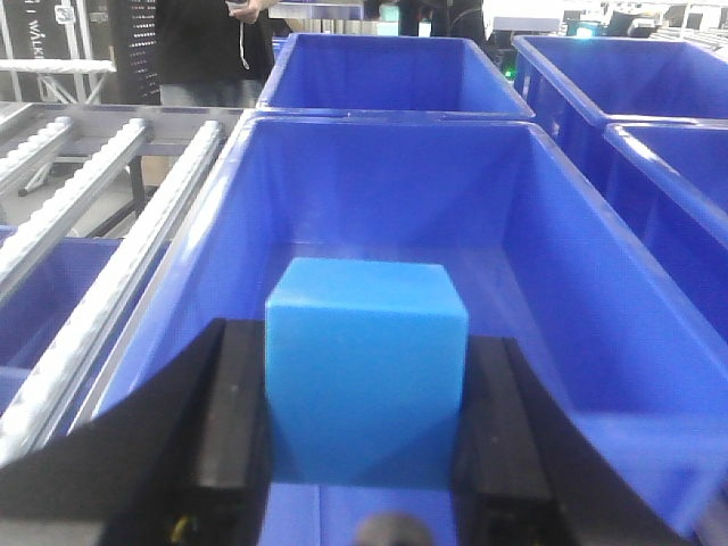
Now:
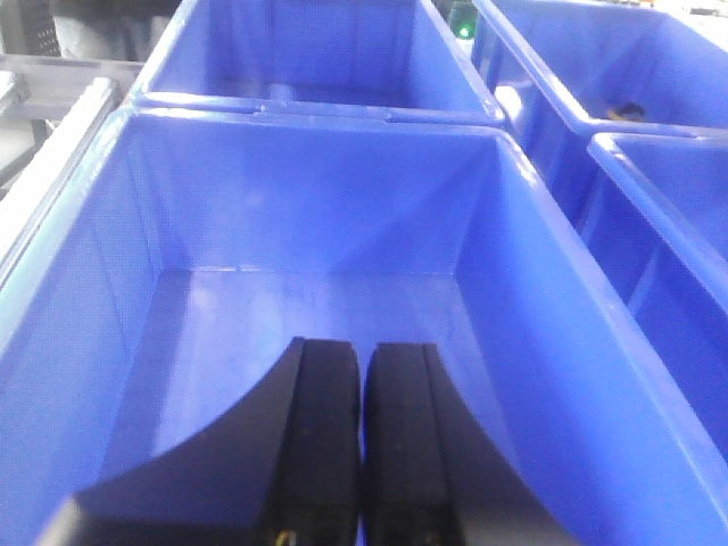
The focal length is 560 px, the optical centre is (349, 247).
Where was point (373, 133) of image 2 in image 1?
[431, 128]
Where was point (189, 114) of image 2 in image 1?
[296, 119]
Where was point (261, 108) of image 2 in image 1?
[347, 114]
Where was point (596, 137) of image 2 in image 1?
[609, 126]
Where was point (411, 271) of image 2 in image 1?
[465, 242]
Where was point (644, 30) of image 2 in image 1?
[667, 57]
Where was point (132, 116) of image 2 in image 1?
[257, 122]
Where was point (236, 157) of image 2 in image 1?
[329, 150]
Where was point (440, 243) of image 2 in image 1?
[488, 218]
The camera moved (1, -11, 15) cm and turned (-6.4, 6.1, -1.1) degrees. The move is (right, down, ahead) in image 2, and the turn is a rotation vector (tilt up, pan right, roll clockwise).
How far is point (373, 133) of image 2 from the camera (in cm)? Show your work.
Match in image 1: (431, 128)
Lens distortion: small
Corrected for the turn = (431, 128) rotated by (6.4, -6.1, 1.1) degrees = (375, 63)
Parallax in y = 63 - 133 = -70 px
Pixels from centre = 63 - 247 = -184 px
Depth = (focal length * move down - pixels from centre * move ahead) / parallax = (560 * (-11) - (-184) * 15) / (-70) = (-6160 - (-2760)) / (-70) = -3400 / (-70) = 48.6 cm
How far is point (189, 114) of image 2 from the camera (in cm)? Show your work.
Match in image 1: (296, 119)
Lens distortion: small
Corrected for the turn = (296, 119) rotated by (6.4, -6.1, 1.1) degrees = (235, 47)
Parallax in y = 47 - 114 = -67 px
Pixels from centre = 47 - 247 = -200 px
Depth = (focal length * move down - pixels from centre * move ahead) / parallax = (560 * (-11) - (-200) * 15) / (-67) = (-6160 - (-3000)) / (-67) = -3160 / (-67) = 47.2 cm
